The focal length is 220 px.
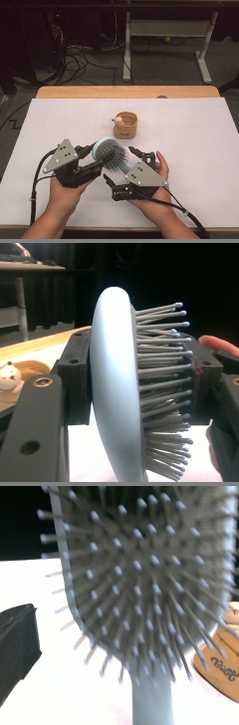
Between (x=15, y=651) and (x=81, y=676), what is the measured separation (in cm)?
16.5

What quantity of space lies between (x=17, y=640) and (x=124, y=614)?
1.67 inches

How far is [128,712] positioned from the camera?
0.205m

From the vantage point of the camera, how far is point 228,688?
0.784 feet

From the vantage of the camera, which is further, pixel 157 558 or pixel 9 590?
pixel 9 590

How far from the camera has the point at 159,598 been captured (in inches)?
3.52

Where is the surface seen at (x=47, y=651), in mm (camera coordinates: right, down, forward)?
(-81, 52, 247)

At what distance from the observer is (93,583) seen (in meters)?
0.093

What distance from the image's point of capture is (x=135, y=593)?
9.1 cm

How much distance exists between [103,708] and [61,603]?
183 millimetres

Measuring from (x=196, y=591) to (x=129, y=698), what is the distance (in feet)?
0.546

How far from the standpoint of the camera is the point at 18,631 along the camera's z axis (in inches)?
2.95

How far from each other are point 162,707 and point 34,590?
0.298 metres

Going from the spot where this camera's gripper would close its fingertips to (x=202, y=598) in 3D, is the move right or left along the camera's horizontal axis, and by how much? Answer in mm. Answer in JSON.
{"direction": "right", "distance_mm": 21}

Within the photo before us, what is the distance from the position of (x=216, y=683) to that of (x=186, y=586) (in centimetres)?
20.8

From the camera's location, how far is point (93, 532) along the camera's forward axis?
8.7cm

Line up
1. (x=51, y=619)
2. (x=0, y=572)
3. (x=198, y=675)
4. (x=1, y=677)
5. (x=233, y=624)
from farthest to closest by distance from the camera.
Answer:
1. (x=0, y=572)
2. (x=51, y=619)
3. (x=198, y=675)
4. (x=233, y=624)
5. (x=1, y=677)

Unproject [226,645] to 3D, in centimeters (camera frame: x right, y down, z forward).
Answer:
(11.8, 4.4, 23.3)

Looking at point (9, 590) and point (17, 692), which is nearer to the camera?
point (17, 692)

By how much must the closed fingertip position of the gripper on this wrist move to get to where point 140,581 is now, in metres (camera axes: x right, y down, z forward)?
(-0.003, -0.017, -0.023)

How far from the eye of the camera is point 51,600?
0.337m

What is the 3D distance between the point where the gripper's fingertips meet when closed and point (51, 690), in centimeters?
14.3

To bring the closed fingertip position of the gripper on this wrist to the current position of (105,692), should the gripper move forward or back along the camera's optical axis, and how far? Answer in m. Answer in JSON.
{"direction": "forward", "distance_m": 0.106}

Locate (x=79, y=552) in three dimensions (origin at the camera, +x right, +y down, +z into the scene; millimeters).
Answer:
(-16, -22, 90)

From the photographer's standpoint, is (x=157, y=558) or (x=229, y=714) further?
(x=229, y=714)

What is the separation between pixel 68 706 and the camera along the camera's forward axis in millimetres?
197

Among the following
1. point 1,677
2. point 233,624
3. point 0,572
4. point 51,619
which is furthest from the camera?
point 0,572
